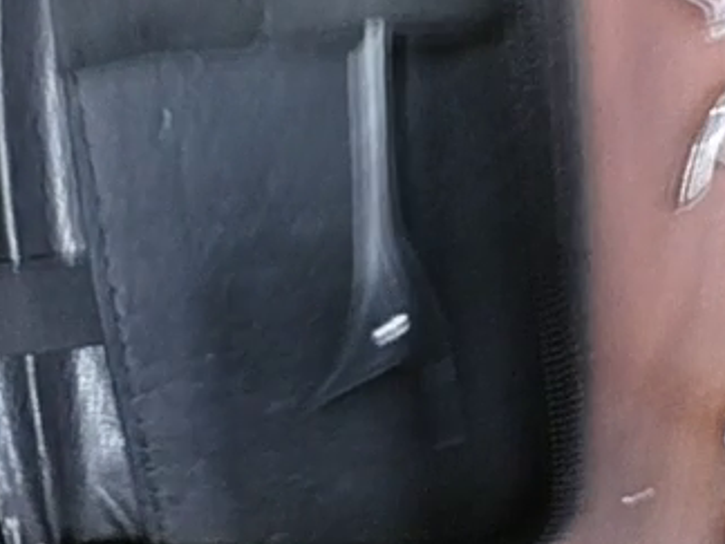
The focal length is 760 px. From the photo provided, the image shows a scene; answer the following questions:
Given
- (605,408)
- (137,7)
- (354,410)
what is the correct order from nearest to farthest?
1. (137,7)
2. (354,410)
3. (605,408)

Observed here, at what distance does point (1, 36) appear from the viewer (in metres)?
0.12

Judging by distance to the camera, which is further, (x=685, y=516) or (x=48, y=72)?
(x=685, y=516)

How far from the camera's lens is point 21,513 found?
139mm

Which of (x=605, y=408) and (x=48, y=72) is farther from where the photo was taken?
(x=605, y=408)

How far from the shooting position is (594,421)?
184 millimetres

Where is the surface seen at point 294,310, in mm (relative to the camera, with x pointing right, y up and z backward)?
(-13, -7, -140)

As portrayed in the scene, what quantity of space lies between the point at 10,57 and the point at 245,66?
0.04 m

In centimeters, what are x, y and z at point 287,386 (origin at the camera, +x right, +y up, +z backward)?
(-1.4, -2.2, -14.3)

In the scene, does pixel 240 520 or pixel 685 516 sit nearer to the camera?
pixel 240 520

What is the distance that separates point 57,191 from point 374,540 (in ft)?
0.31

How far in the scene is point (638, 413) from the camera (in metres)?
0.19

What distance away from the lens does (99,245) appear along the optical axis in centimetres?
13.2

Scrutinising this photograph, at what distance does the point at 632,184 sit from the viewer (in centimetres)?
17.5

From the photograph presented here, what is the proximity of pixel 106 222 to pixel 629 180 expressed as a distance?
0.12m

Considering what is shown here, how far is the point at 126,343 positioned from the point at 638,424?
0.13 metres

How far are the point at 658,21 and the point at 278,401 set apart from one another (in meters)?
0.13

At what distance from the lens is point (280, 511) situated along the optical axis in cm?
14.8

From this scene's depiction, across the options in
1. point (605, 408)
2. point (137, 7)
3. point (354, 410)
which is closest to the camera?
point (137, 7)

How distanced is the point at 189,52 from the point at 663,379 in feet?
0.47

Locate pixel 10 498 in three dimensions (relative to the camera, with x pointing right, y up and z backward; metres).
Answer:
(-0.071, -0.046, -0.138)

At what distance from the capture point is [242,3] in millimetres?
125

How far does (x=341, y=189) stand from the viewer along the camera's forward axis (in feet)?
0.45
